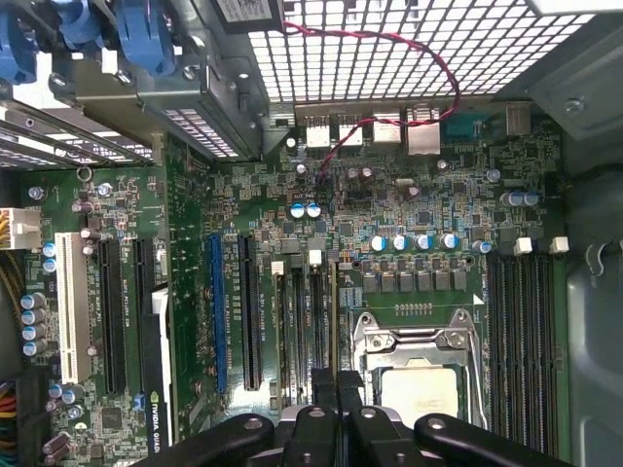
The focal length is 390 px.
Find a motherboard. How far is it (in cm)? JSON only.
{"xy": [410, 271], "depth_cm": 22.5}
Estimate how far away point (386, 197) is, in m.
0.23
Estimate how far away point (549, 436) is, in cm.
22.3
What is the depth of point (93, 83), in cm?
11.8
